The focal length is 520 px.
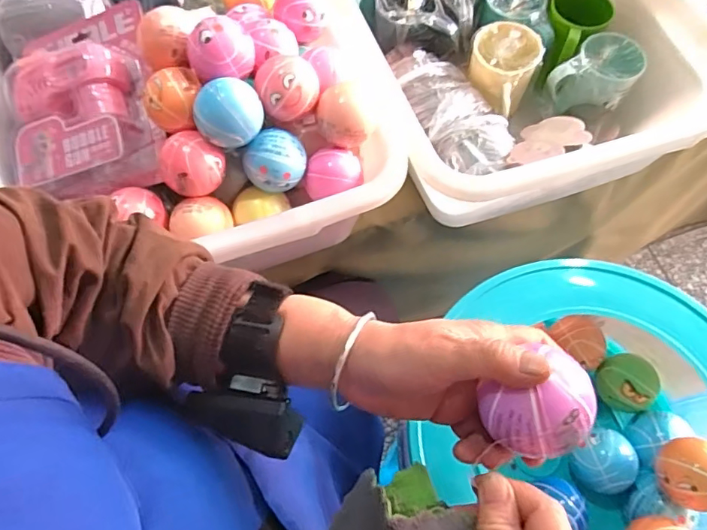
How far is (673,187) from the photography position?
0.859m

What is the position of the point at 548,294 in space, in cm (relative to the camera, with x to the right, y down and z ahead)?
(17.0, 2.6, 45.0)

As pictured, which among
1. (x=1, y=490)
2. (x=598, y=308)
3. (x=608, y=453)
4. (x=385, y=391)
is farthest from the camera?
(x=608, y=453)

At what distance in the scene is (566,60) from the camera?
66.1 cm

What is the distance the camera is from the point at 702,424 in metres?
0.529

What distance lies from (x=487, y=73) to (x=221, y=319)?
1.731 feet

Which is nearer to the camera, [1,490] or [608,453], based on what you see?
[1,490]

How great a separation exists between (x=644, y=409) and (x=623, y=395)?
3.5cm

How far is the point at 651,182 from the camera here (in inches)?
31.74

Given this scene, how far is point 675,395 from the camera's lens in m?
0.544

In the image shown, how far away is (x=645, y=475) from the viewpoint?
1.654ft

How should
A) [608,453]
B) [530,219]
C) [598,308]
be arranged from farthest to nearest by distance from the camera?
[530,219], [608,453], [598,308]

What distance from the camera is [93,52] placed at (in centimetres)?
50.2

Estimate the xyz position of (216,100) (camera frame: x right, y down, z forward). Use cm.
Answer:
(-12.1, -14.5, 45.5)

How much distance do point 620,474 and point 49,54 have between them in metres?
0.690

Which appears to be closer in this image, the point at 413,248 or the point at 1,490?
the point at 1,490

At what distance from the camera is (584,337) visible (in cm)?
55.3

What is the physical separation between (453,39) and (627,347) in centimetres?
44.6

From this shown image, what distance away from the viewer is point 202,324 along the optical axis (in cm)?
30.3

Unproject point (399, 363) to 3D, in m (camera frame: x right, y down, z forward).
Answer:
(0.025, 0.053, 0.279)

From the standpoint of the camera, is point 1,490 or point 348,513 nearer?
point 1,490

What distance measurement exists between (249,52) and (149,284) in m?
0.276

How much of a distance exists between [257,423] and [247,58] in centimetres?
33.4
